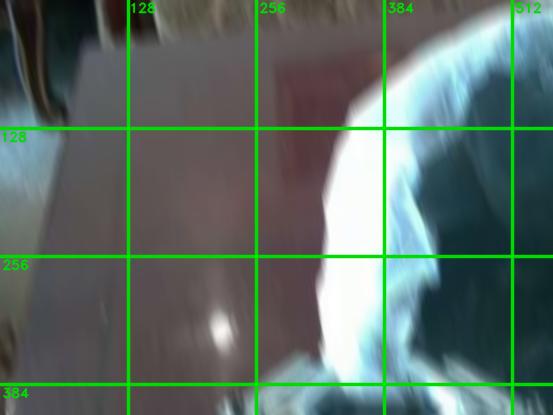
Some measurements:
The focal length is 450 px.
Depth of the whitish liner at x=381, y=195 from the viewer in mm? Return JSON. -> {"estimate_mm": 187}
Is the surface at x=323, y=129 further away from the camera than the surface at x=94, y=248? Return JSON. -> {"estimate": true}
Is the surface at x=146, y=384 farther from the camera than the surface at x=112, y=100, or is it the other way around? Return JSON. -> {"estimate": "surface at x=112, y=100"}
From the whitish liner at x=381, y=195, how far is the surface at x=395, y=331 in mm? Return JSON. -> {"estimate_mm": 43}
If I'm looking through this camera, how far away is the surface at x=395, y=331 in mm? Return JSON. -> {"estimate_mm": 182}
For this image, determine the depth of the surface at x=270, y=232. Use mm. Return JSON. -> {"estimate_mm": 644}
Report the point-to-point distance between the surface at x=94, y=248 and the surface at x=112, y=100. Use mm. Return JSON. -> {"estimate_mm": 287}
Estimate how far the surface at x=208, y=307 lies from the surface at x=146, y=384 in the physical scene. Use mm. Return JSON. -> {"estimate_mm": 96}
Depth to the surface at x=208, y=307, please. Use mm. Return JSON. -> {"estimate_mm": 582}
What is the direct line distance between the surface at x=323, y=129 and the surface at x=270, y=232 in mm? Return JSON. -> {"estimate_mm": 202}
